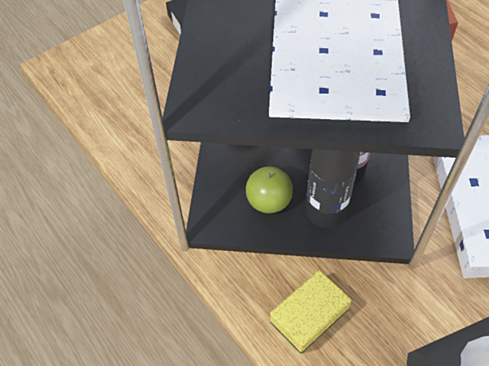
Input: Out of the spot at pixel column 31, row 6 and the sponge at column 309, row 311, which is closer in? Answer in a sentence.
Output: Comparing the spot at pixel column 31, row 6 and the sponge at column 309, row 311, the smaller distance from the camera belongs to the sponge at column 309, row 311.
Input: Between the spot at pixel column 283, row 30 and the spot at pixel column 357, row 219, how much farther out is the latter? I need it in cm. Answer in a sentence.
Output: Relative to the camera, the spot at pixel column 357, row 219 is deeper than the spot at pixel column 283, row 30 by 16 cm.
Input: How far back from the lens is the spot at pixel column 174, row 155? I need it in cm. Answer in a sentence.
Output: As far as I can tell, the spot at pixel column 174, row 155 is 97 cm from the camera.
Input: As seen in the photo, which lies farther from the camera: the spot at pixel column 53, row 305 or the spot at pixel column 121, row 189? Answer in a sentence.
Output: Between the spot at pixel column 53, row 305 and the spot at pixel column 121, row 189, the greater distance from the camera belongs to the spot at pixel column 53, row 305.
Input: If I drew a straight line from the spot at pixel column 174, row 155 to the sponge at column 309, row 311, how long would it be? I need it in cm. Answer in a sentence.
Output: The 3D distance between the spot at pixel column 174, row 155 and the sponge at column 309, row 311 comes to 34 cm.
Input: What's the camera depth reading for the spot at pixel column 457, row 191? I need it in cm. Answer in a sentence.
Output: Measured from the camera, the spot at pixel column 457, row 191 is 88 cm away.
